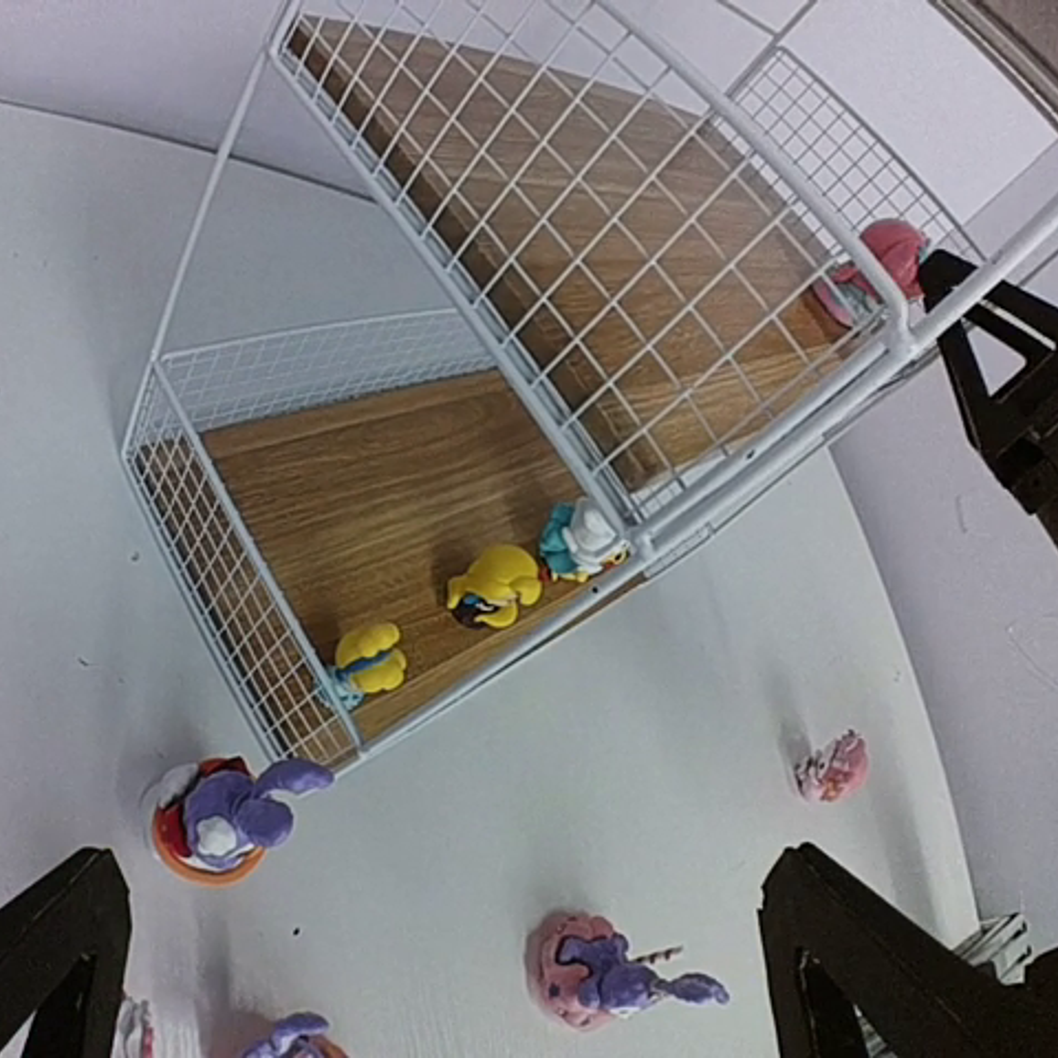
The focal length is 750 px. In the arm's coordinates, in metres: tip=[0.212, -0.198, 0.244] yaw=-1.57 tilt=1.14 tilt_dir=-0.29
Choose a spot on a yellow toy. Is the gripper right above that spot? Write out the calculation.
Yellow toy: at (505, 578)
Going straight down, the gripper lands at: (139, 929)
Gap right in the image ~ 0.142 m
Gap up in the image ~ 0.182 m
Image right, in the arm's axes = (cos(yaw), sin(yaw)) = (cos(-1.57), sin(-1.57)) = (0.001, -1.000)
Image up, in the arm's axes = (-sin(yaw), cos(yaw)) = (1.000, 0.001)
Move = gap right * image right + gap up * image up = 0.142 * (0.001, -1.000) + 0.182 * (1.000, 0.001) = (0.182, -0.142) m
Goal = tip + move = (0.212, -0.198) + (0.182, -0.142) = (0.394, -0.340) m
Length of the move = sqrt(0.182**2 + (-0.142)**2) = 0.231 m
Lined up (within 0.02 m)? 0.231 >= 0.02, so no
